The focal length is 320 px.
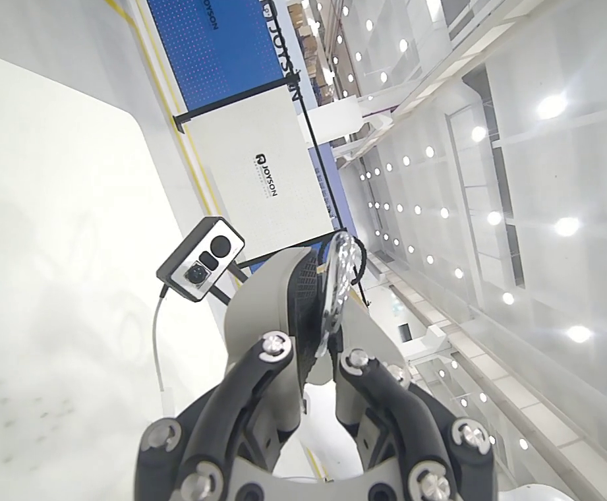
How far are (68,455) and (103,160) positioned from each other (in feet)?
1.222

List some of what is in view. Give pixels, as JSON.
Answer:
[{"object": "silvery shackle", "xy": [338, 283]}]

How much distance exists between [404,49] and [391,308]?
714.2 cm

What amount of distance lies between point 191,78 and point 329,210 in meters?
1.765

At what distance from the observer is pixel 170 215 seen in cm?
63.0

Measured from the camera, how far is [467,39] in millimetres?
6659

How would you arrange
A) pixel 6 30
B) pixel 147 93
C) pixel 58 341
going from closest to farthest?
1. pixel 58 341
2. pixel 6 30
3. pixel 147 93

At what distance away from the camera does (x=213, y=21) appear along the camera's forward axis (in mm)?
2854

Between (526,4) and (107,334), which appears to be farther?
(526,4)

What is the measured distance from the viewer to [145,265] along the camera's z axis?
19.09 inches

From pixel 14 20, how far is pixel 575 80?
7.488m

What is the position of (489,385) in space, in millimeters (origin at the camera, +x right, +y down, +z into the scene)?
(5029, 3640, 7805)

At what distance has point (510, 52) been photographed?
6.439 metres

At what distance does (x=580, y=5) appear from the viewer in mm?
4813

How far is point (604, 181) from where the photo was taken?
5219mm

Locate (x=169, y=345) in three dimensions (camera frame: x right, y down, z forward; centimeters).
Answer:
(-20.5, 14.5, 47.8)

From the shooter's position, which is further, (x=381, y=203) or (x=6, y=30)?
(x=381, y=203)

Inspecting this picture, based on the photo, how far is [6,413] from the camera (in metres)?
0.220
